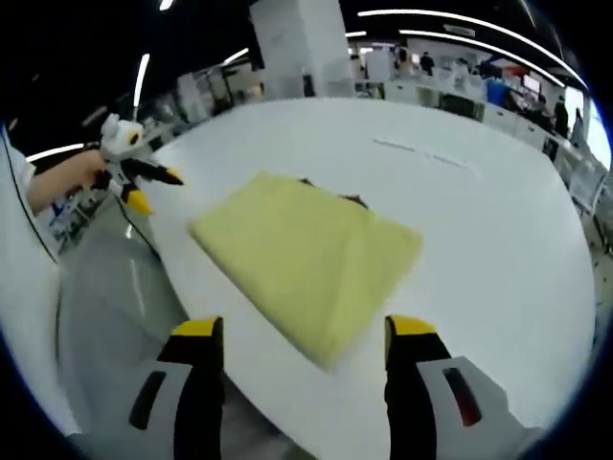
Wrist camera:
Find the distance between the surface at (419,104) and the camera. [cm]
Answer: Close to 171.5 centimeters.
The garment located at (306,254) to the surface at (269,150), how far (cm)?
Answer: Estimated: 42.6 centimeters.
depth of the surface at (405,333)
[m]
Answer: The depth is 0.077 meters.
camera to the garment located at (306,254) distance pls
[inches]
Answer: The garment located at (306,254) sits about 10.2 inches away.
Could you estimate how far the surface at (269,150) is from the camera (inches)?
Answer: Around 22.5 inches.
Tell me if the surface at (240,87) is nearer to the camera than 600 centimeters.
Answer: yes
